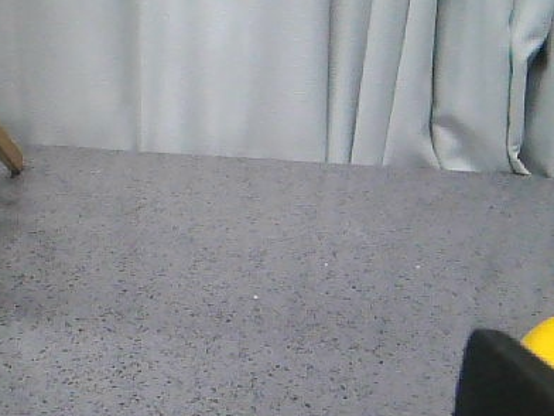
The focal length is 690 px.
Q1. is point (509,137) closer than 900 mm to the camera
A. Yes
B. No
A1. A

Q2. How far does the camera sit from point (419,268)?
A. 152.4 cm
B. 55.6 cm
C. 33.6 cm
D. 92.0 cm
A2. B

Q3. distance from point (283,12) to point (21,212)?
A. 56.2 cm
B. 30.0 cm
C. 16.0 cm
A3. B

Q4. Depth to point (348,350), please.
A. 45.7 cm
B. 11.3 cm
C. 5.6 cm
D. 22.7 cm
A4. A

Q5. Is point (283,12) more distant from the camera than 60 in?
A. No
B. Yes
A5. A

